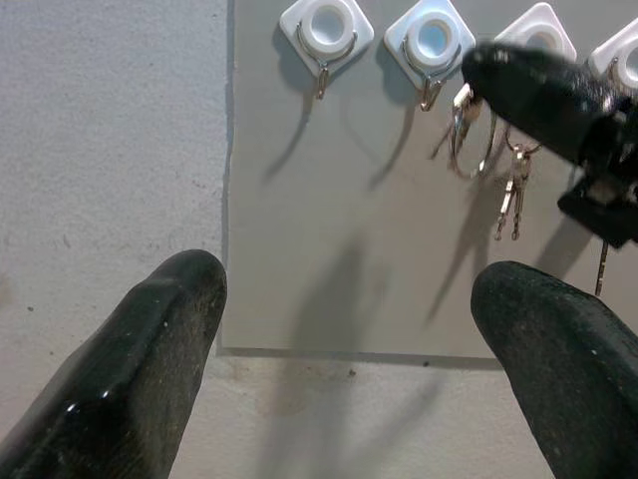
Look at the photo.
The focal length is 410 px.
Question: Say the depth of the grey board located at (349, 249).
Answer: around 10.2 in

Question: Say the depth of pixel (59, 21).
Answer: around 8.7 in

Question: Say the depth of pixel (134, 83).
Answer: around 9.0 in

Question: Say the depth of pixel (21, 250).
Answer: around 9.7 in

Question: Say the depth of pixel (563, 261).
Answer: around 10.7 in

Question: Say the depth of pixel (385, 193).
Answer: around 9.9 in

